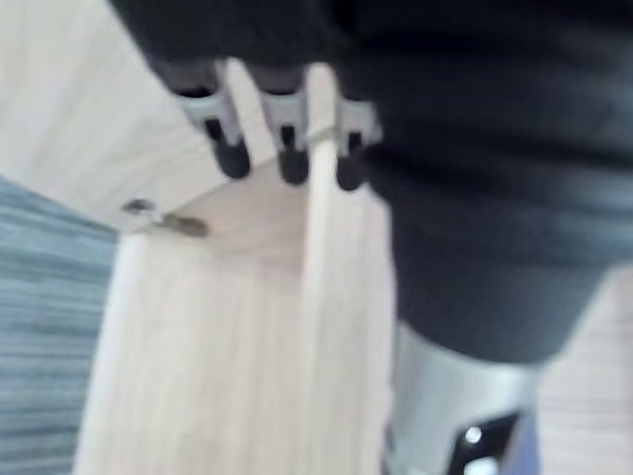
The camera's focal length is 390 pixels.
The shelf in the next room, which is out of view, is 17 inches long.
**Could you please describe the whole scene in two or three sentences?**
A black and silver robotic hand or gripper reaches in from the top and right of the view, with dark-tipped fingers. Behind it are pale, wood-grained panels that meet at a corner, with a small metal fitting near the join. A streaky grey-blue surface is visible along the left edge, and the picture is rather blurry.

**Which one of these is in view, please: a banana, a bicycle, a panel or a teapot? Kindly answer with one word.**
Panel

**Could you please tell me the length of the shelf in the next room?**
17 inches

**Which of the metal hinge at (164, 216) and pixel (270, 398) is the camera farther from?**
pixel (270, 398)

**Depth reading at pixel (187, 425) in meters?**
0.580

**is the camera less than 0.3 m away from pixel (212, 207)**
No.

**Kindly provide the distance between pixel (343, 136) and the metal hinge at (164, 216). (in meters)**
0.436

